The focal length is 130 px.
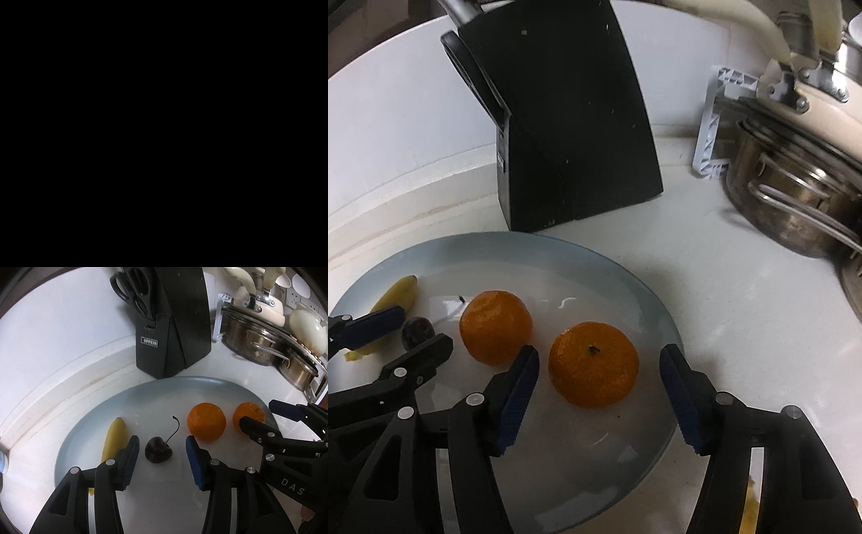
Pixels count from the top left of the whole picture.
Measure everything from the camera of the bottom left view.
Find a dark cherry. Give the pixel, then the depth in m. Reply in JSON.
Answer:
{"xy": [158, 449], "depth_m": 0.121}

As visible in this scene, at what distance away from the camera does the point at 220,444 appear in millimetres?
141

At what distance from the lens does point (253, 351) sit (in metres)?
0.26

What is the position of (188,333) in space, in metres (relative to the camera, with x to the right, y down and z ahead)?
(0.045, -0.123, 0.185)

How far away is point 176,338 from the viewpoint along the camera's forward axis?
0.17 m

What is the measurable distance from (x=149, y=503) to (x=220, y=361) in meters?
0.31

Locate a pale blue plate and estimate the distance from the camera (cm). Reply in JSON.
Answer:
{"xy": [204, 388], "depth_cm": 18.9}

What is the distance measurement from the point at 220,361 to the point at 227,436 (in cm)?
20.7

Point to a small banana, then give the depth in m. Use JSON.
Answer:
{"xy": [114, 437], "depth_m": 0.127}

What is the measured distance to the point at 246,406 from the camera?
0.13 meters

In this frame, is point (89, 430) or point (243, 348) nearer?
point (89, 430)

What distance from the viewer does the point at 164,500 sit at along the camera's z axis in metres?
0.10

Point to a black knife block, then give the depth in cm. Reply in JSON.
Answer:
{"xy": [174, 328], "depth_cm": 15.8}

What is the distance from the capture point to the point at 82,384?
0.720 feet

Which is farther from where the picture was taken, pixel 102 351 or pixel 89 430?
pixel 102 351

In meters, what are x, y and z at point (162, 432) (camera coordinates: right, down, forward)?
(0.000, 0.033, 0.157)

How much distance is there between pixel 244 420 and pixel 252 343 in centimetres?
21.8

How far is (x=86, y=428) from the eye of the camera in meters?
0.15

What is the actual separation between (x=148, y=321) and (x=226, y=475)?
21.2cm

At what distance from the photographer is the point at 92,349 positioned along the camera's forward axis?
20.5 cm

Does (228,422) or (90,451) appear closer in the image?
(90,451)
